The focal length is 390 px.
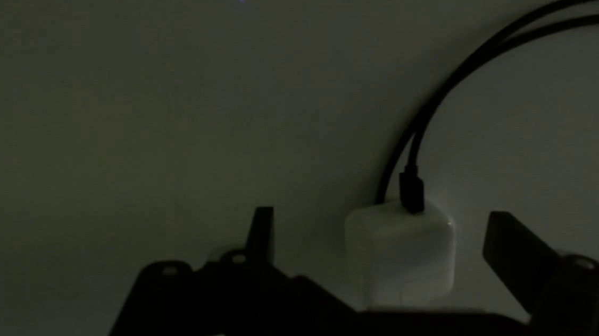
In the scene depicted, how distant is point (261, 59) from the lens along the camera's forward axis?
0.166m

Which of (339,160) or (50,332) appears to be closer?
(339,160)

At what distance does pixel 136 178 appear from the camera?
0.181m

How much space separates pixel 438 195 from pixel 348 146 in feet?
0.178

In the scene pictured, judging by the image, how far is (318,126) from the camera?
0.578 feet

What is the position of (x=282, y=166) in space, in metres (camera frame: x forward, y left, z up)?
(0.182, 0.008, 0.000)

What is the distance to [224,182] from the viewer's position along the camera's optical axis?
0.603ft

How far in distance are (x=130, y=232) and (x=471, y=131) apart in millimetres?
170

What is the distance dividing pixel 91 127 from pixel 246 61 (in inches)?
2.87

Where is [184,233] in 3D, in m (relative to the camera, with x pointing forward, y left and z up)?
(0.191, 0.056, -0.032)

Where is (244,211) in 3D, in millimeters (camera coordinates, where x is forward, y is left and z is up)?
(188, 26, -21)

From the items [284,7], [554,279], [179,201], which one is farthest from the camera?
[179,201]

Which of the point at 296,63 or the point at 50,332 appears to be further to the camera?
the point at 50,332

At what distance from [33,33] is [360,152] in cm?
14.3

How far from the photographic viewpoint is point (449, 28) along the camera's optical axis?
165 mm

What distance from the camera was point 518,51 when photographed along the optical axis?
0.556 feet

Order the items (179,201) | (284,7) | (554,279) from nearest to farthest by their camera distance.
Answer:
(554,279) → (284,7) → (179,201)

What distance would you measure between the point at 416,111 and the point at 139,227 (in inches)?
5.56

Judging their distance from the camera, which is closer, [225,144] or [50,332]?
[225,144]

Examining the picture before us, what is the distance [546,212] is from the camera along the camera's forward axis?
0.200m

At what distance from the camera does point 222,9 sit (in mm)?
160

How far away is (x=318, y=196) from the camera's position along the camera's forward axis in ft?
0.615
